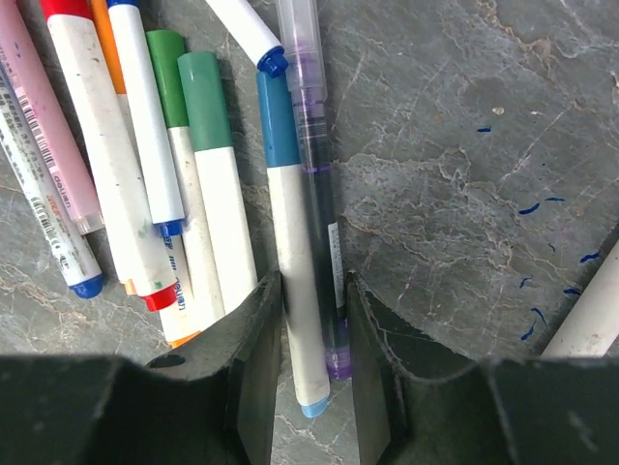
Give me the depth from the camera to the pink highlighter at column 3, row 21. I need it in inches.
Estimated at 5.3in.
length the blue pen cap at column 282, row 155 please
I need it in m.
It's 0.027m long.
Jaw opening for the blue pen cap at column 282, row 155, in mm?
It's about 10mm across.
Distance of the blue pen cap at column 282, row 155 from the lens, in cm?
Its depth is about 13.4cm.
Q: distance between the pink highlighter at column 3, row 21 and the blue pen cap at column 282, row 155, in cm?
It's about 10.2cm.
